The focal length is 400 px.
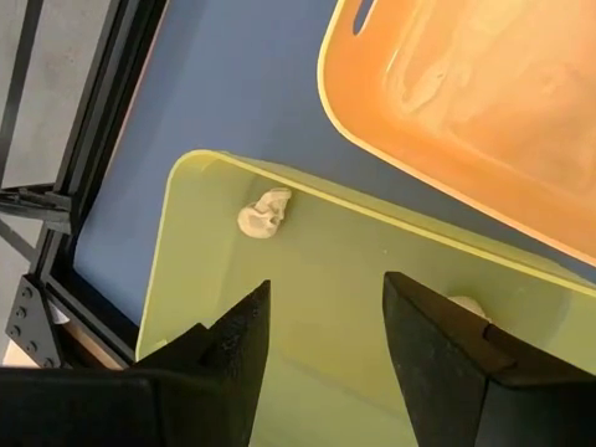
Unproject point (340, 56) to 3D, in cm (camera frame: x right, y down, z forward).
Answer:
(1.7, -6.6, 15.9)

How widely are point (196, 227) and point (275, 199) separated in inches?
1.81

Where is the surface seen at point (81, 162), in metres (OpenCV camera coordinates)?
(-0.147, -0.042, 0.266)

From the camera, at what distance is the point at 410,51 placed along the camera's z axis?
0.621 ft

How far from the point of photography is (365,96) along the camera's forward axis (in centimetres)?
18.9

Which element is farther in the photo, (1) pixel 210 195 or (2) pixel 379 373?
(2) pixel 379 373

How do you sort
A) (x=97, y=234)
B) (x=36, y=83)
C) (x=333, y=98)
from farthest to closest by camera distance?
(x=36, y=83), (x=97, y=234), (x=333, y=98)

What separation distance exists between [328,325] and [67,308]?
201 millimetres

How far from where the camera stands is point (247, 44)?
0.731ft

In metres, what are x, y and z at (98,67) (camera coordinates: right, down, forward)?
(-0.125, -0.097, 0.247)

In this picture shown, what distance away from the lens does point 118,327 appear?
11.39 inches

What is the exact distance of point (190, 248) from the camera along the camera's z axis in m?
0.205

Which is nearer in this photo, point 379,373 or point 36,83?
point 379,373

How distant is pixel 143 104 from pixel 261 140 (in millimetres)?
88

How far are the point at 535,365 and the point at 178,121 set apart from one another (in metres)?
0.233

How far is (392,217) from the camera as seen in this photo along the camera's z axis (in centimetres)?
14.5

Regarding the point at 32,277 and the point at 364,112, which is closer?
the point at 364,112

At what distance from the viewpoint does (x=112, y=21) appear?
0.780 ft

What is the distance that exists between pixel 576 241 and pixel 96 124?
10.42 inches

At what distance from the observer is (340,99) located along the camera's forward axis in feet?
0.542

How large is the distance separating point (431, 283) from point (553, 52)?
114mm

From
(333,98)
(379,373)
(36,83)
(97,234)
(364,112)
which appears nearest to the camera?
(333,98)

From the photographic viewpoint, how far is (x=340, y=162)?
214mm
